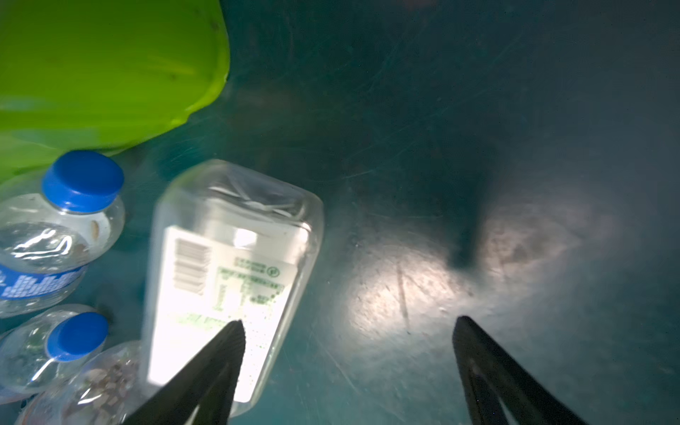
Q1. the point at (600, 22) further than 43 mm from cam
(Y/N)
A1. Y

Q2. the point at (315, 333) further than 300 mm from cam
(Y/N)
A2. N

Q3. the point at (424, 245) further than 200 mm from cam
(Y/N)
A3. N

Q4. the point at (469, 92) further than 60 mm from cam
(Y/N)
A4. Y

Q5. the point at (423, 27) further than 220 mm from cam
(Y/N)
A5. N

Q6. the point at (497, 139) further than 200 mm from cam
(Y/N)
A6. N

